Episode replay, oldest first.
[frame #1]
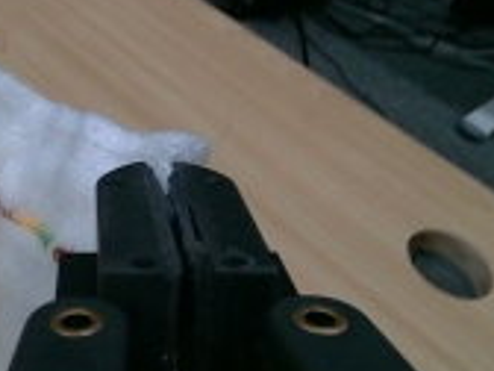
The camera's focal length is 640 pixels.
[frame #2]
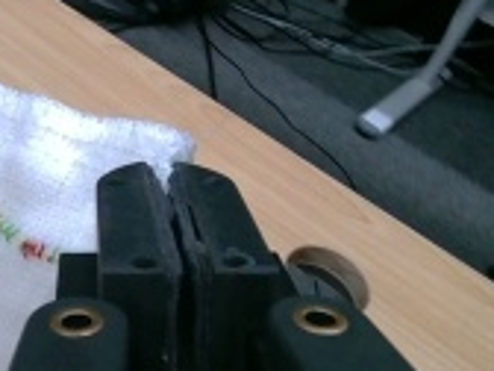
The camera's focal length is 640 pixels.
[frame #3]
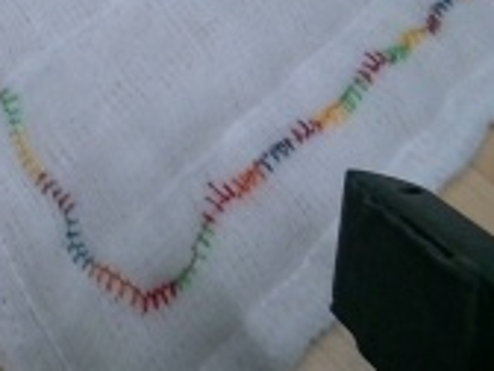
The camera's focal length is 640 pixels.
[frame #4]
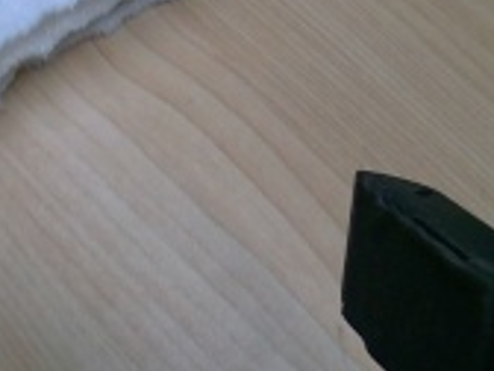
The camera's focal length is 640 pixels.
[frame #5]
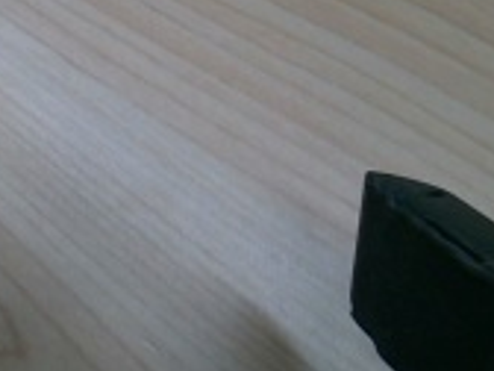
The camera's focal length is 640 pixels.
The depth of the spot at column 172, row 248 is 12.4 centimeters.
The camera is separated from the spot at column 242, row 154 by 13.9 centimeters.
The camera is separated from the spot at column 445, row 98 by 16.3 centimeters.
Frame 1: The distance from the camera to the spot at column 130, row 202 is 9.1 centimeters.
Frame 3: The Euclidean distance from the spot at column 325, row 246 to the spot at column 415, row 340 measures 6.2 centimeters.
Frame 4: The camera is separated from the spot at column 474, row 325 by 7.7 centimeters.
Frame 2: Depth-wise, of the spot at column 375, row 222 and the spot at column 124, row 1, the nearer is the spot at column 375, row 222.
